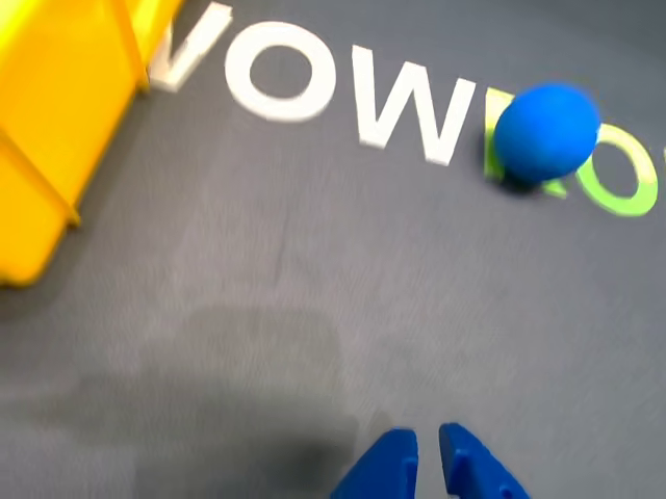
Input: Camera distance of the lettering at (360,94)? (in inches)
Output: Somewhere near 6.9in.
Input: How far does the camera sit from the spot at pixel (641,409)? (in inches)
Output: About 5.7in.
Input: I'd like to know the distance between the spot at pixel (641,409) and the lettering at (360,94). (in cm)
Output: Around 18.3cm.
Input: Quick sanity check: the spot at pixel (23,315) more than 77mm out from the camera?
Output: yep
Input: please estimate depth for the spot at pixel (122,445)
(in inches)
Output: Approximately 4.2in.
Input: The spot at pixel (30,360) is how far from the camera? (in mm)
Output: I'd estimate 109mm.
